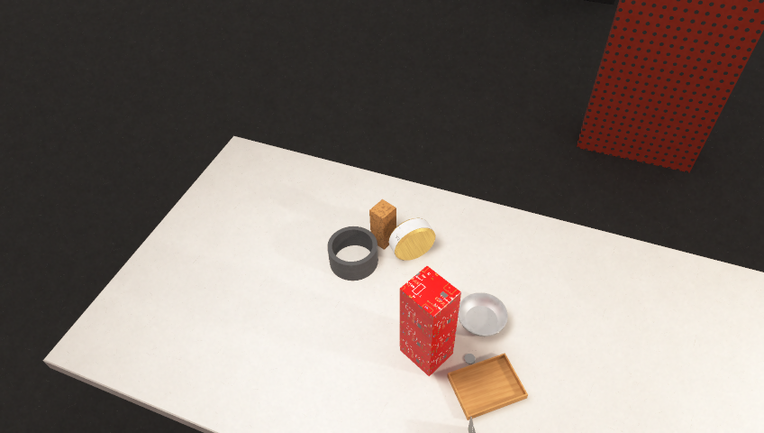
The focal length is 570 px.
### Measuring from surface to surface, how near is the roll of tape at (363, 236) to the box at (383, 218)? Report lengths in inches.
About 0.4 inches.

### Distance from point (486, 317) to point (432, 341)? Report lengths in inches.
About 7.4 inches.

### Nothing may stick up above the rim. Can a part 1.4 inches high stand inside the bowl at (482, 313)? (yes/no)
No.

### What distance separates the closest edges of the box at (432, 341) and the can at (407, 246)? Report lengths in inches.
About 5.6 inches.

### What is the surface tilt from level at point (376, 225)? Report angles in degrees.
About 90°.

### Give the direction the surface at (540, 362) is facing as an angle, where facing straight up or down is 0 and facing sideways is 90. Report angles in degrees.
About 0°.

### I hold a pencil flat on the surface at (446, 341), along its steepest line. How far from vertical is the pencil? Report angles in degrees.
About 0°.

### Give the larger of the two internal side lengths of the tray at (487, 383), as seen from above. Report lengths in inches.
About 3.9 inches.

